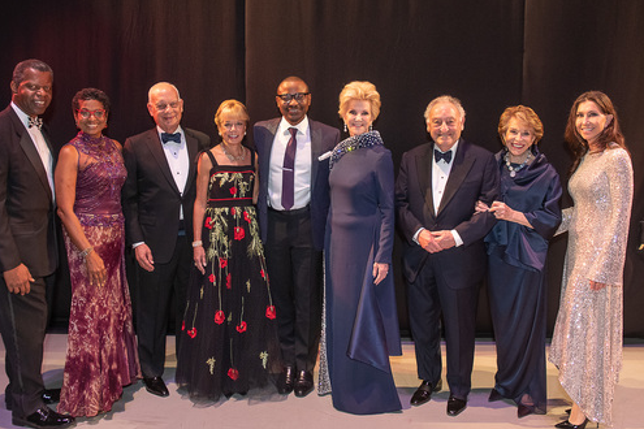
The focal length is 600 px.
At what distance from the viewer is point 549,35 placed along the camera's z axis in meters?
4.51

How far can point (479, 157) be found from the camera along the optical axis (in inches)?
131

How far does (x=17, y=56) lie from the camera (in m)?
4.72

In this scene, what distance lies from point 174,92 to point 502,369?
2503mm

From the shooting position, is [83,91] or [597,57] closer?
[83,91]

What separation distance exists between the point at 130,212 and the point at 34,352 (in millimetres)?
927

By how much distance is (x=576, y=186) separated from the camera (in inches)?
126

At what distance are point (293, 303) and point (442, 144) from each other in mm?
1320

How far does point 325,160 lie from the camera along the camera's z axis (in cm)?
354

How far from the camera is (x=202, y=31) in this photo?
4.58 m

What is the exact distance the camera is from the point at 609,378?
3.08m

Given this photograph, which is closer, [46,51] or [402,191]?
[402,191]

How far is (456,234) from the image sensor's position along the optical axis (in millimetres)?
3258

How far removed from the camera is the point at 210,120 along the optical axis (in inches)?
184

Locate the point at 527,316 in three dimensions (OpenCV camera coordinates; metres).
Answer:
(1.14, 0.57, 3.36)

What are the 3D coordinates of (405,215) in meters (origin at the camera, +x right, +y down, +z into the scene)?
(0.47, 0.00, 3.43)

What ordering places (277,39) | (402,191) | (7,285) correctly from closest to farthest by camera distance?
(7,285) → (402,191) → (277,39)

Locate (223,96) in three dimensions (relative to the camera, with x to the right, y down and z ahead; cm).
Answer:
(-77, -91, 464)

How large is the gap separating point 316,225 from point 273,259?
0.34m

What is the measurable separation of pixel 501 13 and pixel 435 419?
9.72 feet

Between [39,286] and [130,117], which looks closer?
[39,286]

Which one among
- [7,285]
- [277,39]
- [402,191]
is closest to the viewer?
[7,285]

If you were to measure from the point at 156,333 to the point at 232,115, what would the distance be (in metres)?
1.40
